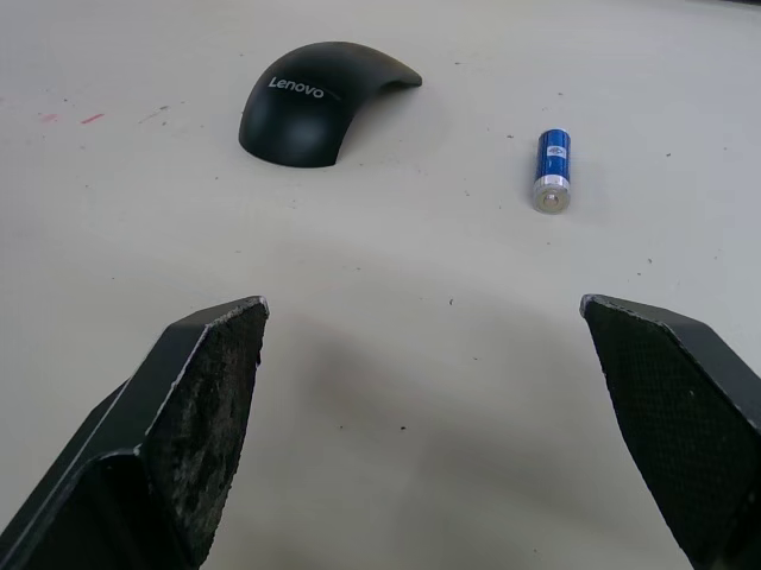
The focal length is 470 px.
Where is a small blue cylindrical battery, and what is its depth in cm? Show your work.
Position in the image: (553, 157)
Endpoints: (537, 171), (569, 171)
Size in the image = 569 − 537 = 32 px
Real size ≈ 1.2 cm
Distance = focal length × real size / size in the image = 470 × 1.2 / 32 = 17.6 cm
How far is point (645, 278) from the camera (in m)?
0.145
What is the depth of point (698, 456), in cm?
6.5
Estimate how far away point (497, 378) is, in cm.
11.8
